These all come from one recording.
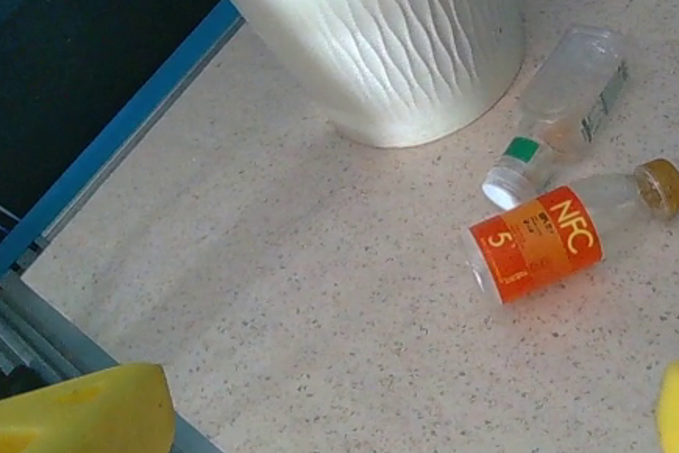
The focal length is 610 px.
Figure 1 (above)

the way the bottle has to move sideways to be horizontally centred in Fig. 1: left.
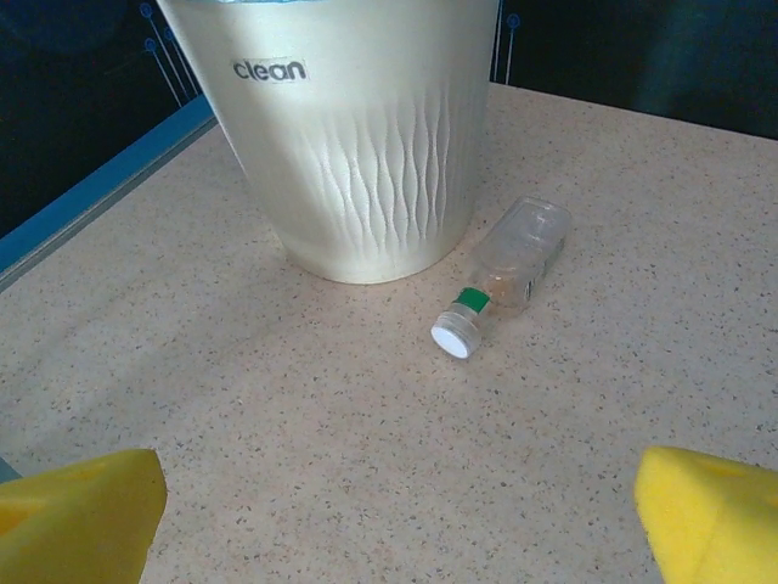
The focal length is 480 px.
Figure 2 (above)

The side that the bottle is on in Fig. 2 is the right.
